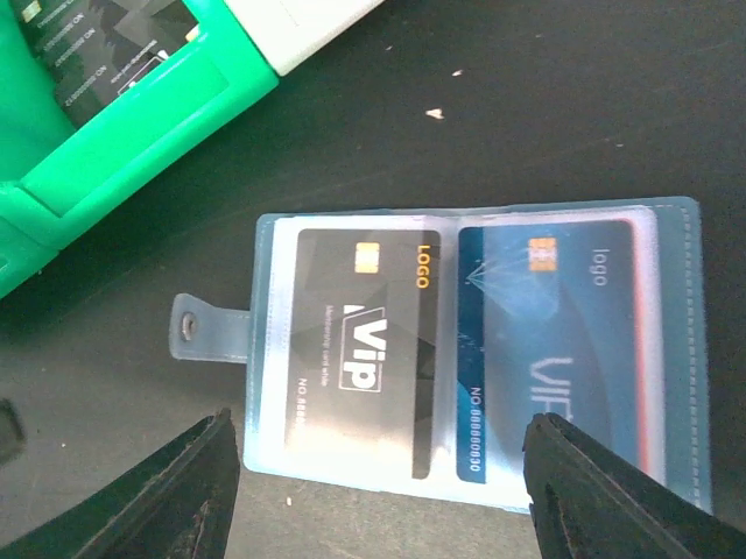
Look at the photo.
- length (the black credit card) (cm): 8.1
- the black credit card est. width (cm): 5.3
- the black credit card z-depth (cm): 16.1
